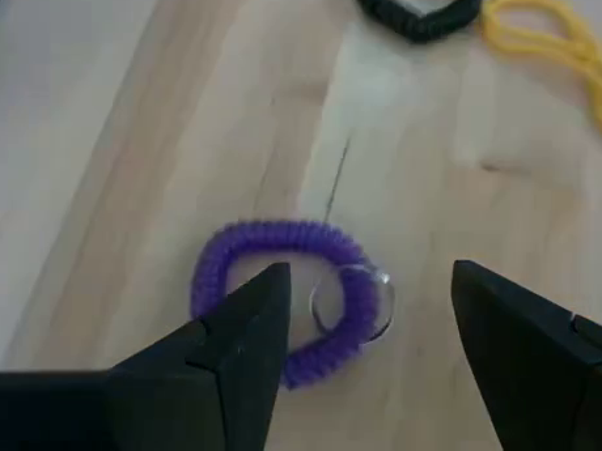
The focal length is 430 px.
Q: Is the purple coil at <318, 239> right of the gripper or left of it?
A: From the hand's current position, the purple coil at <318, 239> is to the left.
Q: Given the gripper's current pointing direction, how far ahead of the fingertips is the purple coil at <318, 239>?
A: Moving straight along its axis, the tool tip reaches the level of the purple coil at <318, 239> after 2.1 centimetres.
